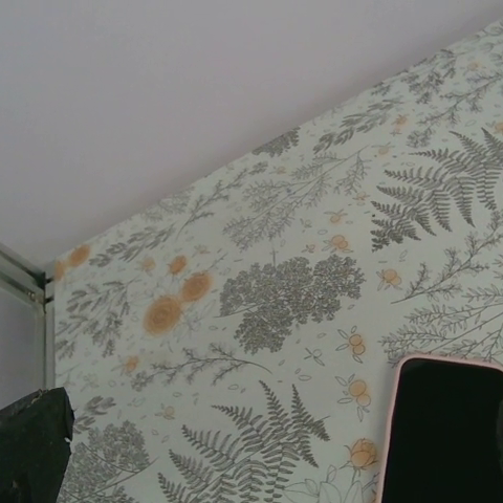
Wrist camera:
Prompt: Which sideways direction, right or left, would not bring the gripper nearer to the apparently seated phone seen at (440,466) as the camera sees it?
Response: Left.

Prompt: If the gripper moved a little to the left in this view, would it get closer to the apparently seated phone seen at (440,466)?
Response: No.

